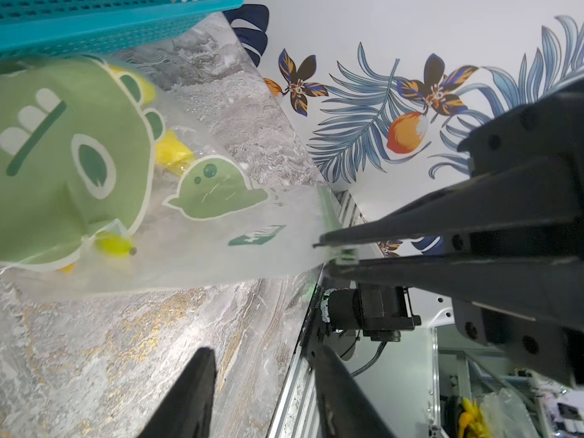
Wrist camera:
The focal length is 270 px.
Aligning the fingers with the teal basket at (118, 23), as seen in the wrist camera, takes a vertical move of 12 centimeters up.
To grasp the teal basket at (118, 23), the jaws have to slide left.
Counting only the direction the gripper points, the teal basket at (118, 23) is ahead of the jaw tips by 19 centimeters.
